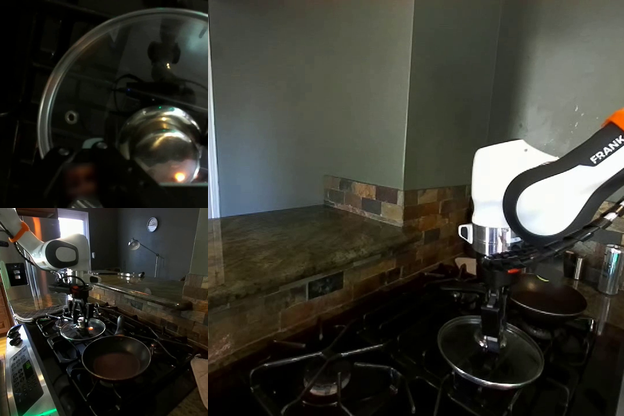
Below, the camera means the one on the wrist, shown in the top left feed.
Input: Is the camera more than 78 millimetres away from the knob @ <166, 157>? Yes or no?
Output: Yes.
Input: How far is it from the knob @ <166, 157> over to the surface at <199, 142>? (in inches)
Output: Roughly 1.0 inches.
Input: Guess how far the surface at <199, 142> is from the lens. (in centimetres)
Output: Roughly 15.2 centimetres.
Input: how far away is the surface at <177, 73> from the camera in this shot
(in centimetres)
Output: Roughly 18.1 centimetres.
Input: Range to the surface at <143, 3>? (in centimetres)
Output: Roughly 21.4 centimetres.
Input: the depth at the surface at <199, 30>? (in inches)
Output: Roughly 6.5 inches.
